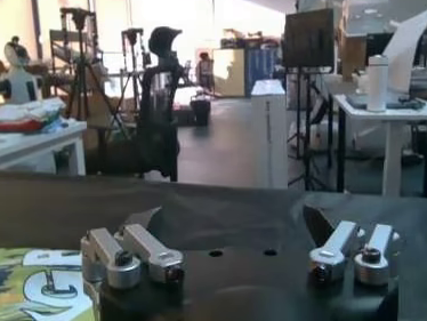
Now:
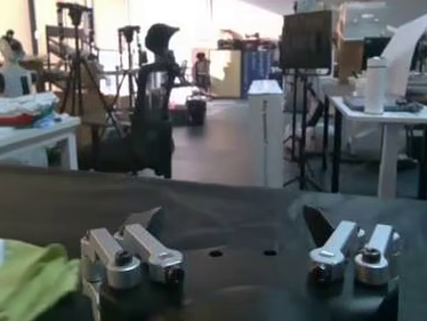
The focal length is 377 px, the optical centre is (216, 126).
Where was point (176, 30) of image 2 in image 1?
[179, 32]
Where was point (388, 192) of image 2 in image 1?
[393, 189]
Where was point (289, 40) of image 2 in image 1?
[291, 39]
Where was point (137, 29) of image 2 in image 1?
[140, 31]
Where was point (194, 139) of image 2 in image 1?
[199, 140]
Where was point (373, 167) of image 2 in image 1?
[378, 163]
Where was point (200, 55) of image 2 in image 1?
[203, 55]
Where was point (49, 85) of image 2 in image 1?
[55, 89]
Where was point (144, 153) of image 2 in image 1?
[150, 155]
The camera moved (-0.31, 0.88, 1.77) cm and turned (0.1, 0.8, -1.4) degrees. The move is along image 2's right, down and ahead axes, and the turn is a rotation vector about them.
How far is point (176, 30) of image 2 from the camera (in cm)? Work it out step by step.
In image 1: (179, 32)
Lens distortion: small
Without the rotation = (179, 32) rotated by (-0.1, -0.8, 1.4) degrees = (176, 32)
Shift in y = 32 - 30 = 2 px, too small to triangulate
Depth by eye ~ 210.5 cm
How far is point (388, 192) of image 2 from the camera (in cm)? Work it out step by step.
In image 1: (393, 189)
Lens distortion: small
Without the rotation = (393, 189) rotated by (-0.1, -0.8, 1.4) degrees = (385, 193)
Shift in x = 385 - 388 = -3 px, too small to triangulate
Depth by eye ~ 141.6 cm
